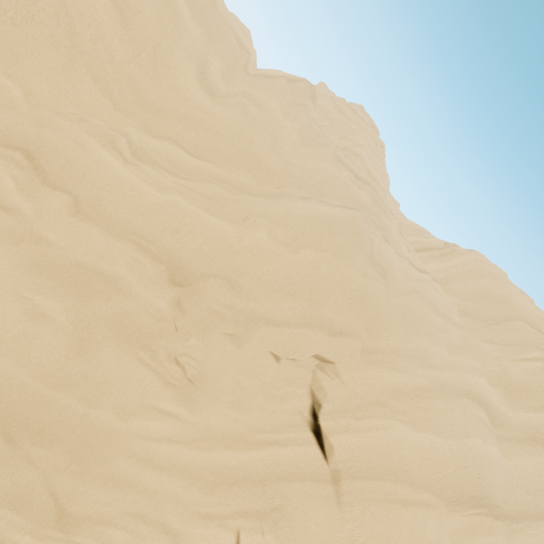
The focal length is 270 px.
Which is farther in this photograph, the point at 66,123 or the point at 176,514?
the point at 176,514

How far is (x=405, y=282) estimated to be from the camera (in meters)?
8.77

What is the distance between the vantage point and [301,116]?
27.9ft

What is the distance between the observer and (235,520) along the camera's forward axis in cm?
675

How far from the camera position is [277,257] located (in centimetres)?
720

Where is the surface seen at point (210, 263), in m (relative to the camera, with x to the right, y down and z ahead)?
(-1.59, -0.23, 7.01)

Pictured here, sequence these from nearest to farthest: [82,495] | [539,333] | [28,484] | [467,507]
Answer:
[28,484]
[82,495]
[467,507]
[539,333]

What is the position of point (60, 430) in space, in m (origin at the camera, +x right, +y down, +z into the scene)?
(-4.41, 3.31, 5.68)

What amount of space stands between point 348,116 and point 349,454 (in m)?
19.4

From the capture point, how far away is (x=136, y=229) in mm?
6543

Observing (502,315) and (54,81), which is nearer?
(54,81)

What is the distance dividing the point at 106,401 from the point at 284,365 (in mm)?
4534

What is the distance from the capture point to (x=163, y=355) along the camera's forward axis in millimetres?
6891

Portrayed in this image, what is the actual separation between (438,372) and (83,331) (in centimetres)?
912

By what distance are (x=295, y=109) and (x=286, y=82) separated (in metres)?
0.81

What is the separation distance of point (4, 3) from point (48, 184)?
413cm

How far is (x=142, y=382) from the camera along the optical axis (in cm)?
670

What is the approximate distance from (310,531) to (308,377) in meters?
3.39

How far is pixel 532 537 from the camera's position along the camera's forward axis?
273 inches

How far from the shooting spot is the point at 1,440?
5172 millimetres

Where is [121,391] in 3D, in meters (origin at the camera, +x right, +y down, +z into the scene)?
(-3.56, 2.81, 6.41)

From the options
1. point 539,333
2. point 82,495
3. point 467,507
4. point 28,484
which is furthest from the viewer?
point 539,333

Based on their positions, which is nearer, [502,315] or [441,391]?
[441,391]
